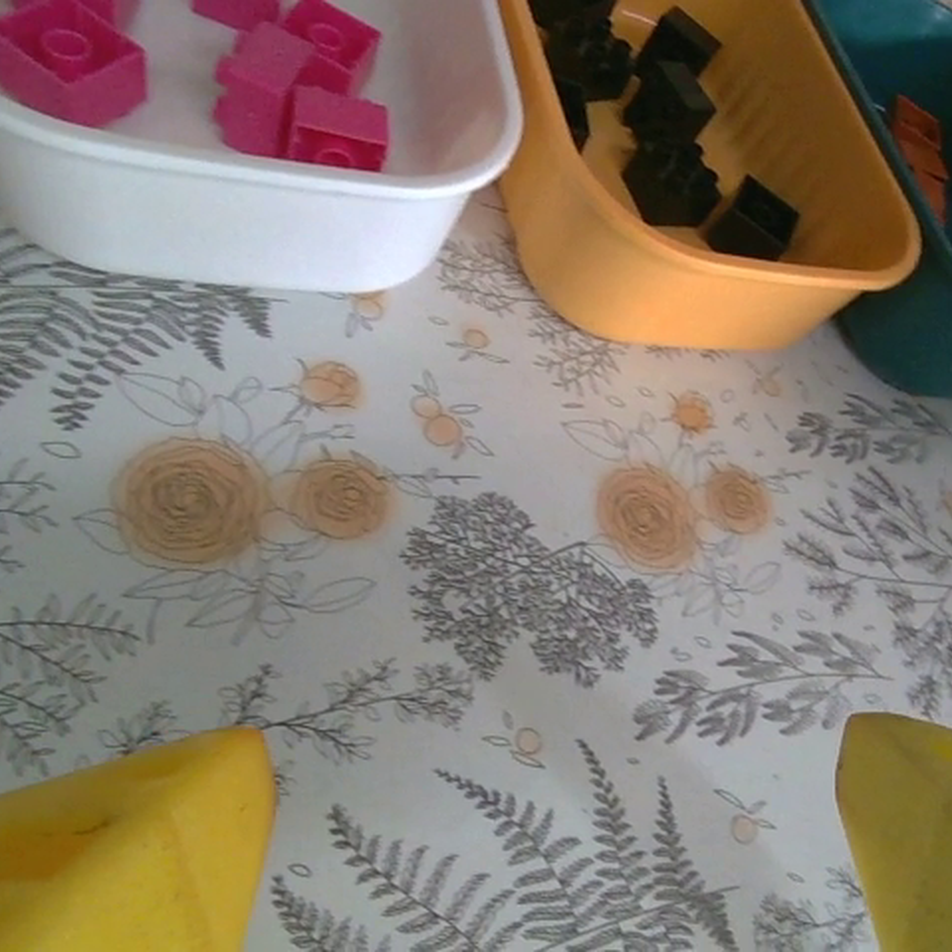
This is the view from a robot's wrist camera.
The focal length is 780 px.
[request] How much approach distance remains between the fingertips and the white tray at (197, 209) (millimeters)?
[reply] 148 mm in the pointing direction.
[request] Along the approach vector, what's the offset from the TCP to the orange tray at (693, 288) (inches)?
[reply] About 7.7 in.
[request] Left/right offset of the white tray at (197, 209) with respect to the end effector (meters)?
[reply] Around 0.095 m left.
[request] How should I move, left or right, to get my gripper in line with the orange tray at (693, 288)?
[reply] Right, no doubt.
